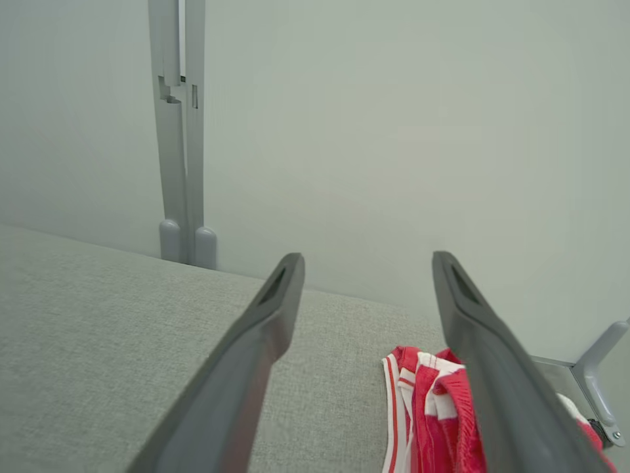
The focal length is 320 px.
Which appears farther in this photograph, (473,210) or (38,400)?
(473,210)

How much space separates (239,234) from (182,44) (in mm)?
335

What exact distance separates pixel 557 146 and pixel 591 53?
14.6 cm

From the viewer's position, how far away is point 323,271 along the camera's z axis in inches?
27.45

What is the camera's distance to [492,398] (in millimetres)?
61

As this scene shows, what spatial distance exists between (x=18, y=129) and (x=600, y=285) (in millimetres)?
1173

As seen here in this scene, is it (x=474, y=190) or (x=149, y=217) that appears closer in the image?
(x=474, y=190)

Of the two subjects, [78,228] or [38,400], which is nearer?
[38,400]

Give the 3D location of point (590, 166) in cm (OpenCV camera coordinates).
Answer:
(49.3, -12.6, 51.7)

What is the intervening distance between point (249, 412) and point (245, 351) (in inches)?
0.50

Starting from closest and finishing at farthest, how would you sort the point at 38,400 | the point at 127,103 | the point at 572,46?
the point at 38,400 → the point at 572,46 → the point at 127,103

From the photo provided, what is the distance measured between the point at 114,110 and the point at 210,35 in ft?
0.705

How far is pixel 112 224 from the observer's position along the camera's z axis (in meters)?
0.698

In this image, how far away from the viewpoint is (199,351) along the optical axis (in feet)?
0.954

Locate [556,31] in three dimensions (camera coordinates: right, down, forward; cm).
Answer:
(35.5, -30.4, 42.6)

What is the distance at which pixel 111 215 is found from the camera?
68.6 centimetres

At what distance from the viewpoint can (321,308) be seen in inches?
14.53

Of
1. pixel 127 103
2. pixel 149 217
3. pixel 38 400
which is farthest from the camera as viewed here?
pixel 149 217

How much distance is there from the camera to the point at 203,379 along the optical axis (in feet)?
0.226

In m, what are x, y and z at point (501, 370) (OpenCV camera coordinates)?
(0.039, 0.028, 0.063)

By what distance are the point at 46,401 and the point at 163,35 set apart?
0.495 metres

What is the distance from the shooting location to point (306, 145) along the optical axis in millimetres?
561

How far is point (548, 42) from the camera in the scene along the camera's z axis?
0.434 metres
